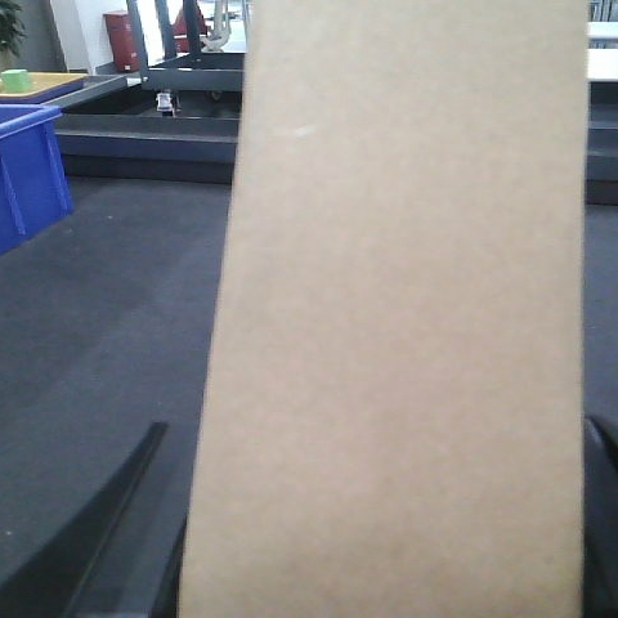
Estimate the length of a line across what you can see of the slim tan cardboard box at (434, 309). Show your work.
Actual span ≈ 4.9 cm
Edge pixels: (216, 307), (580, 311)
Span in the image = √((580 − 216)² + (311 − 307)²) = 364 px
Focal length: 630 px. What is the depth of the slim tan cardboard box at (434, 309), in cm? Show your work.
Depth = focal length × actual span / span in the image = 630 × 4.9 / 364 = 8.5 cm
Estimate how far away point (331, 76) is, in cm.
8.9
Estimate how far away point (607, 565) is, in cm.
8.3
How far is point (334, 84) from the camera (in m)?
0.089
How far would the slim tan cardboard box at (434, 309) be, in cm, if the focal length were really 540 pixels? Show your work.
Depth = focal length × actual span / span in the image = 540 × 4.9 / 364 = 7.3 cm
